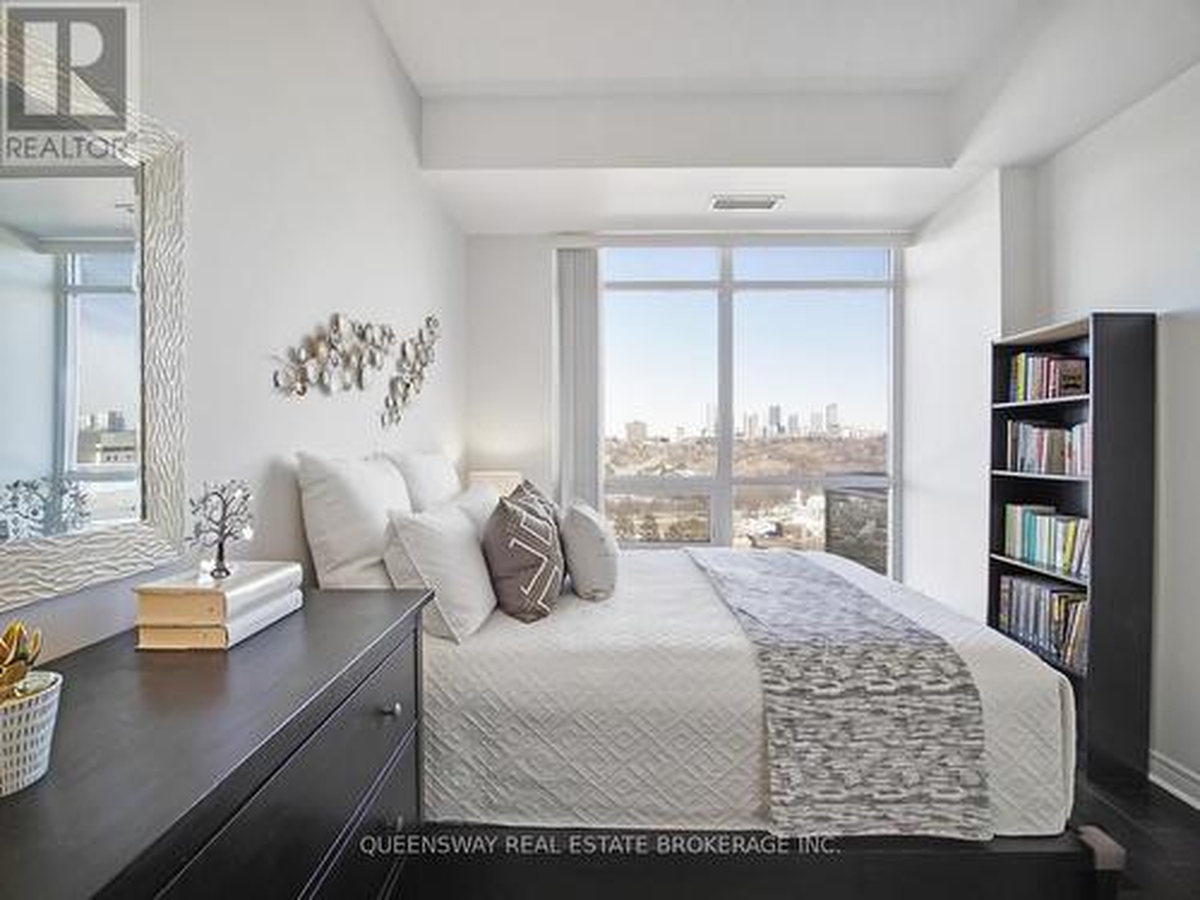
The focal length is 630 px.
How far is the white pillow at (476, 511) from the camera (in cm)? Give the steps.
Edge pixels: (451, 500), (481, 538)
Real span ≈ 17.9 cm
Apparent span = √((481 − 451)² + (538 − 500)²) = 48 px
Distance = focal length × real span ÷ apparent span = 630 × 17.9 ÷ 48 = 234.9 cm
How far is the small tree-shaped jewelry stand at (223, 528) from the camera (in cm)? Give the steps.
Edge pixels: (221, 482), (221, 579)
Real span ≈ 20.3 cm
Apparent span = 579 − 482 = 97 px
Distance = focal length × real span ÷ apparent span = 630 × 20.3 ÷ 97 = 131.8 cm
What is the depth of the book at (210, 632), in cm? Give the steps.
Edge pixels: (137, 646), (301, 607)
Real span ≈ 28.1 cm
Apparent span = √((301 − 137)² + (646 − 607)²) = 169 px
Distance = focal length × real span ÷ apparent span = 630 × 28.1 ÷ 169 = 104.8 cm
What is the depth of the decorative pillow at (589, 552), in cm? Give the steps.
Edge pixels: (583, 504), (600, 600)
Real span ≈ 33.4 cm
Apparent span = √((600 − 583)² + (600 − 504)²) = 97 px
Distance = focal length × real span ÷ apparent span = 630 × 33.4 ÷ 97 = 216.9 cm
